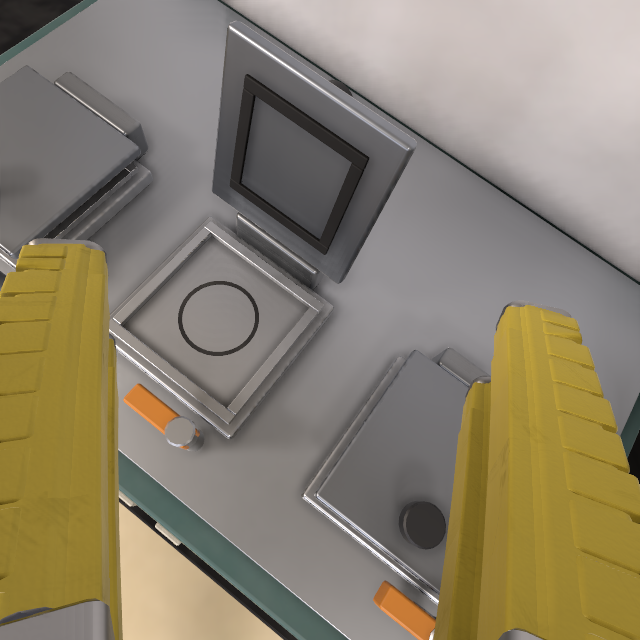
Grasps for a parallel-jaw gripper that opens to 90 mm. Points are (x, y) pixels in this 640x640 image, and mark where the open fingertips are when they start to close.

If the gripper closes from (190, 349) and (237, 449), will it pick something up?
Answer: No

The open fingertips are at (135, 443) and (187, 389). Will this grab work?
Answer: Yes

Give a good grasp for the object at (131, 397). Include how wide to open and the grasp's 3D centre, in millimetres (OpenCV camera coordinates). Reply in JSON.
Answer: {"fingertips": [[146, 444], [191, 398]], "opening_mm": 39, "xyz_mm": [-99, 66, 303]}

